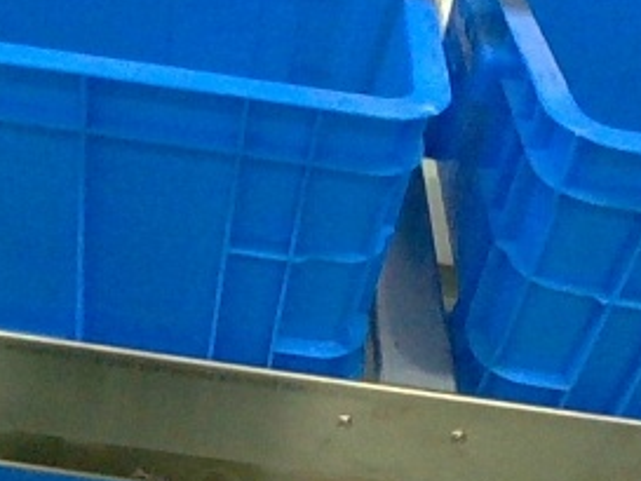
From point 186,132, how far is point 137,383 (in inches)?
4.55

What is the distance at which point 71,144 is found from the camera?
36.0 centimetres

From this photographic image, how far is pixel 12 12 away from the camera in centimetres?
63.7

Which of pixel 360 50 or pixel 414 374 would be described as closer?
pixel 414 374

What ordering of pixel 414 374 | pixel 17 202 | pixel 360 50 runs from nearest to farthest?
pixel 17 202, pixel 414 374, pixel 360 50

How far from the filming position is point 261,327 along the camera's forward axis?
42.1cm

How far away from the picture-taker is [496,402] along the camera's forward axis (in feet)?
1.336

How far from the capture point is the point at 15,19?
641 mm

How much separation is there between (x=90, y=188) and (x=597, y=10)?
395 millimetres

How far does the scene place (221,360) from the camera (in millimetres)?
433

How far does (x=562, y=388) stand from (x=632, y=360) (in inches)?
1.29

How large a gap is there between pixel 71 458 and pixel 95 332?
6.2 centimetres

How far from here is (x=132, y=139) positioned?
0.360m

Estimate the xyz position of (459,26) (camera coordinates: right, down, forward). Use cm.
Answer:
(7.6, -11.8, 54.6)

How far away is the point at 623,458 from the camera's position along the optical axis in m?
0.425

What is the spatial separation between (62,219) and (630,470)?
0.272 m

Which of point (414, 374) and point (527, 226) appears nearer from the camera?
point (527, 226)

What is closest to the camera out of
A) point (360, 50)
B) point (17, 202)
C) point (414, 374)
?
point (17, 202)

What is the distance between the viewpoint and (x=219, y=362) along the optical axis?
0.400 m

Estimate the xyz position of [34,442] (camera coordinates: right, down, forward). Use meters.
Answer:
(-0.132, 0.094, 0.422)

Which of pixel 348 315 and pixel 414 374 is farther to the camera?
pixel 414 374

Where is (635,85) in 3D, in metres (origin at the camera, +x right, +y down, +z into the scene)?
(0.210, -0.103, 0.669)

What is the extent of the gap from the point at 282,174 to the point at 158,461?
0.497 feet
